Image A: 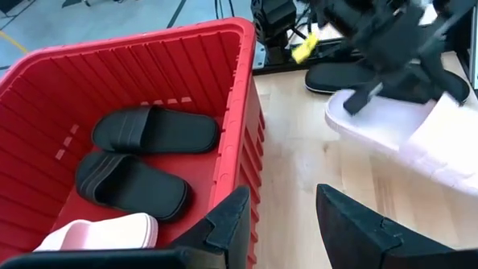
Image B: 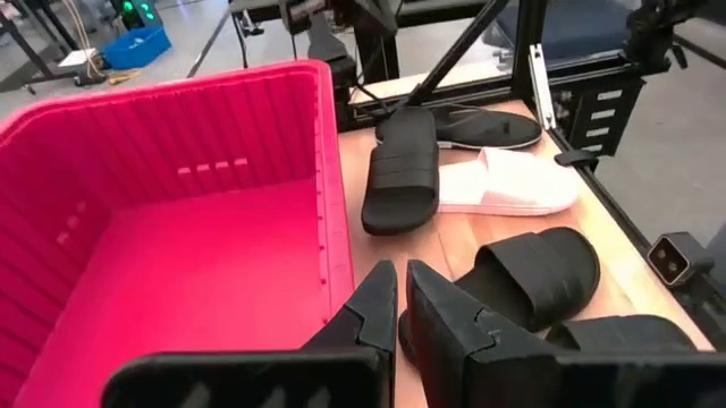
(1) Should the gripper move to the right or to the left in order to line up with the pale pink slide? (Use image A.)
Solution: left
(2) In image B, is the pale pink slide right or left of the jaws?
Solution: right
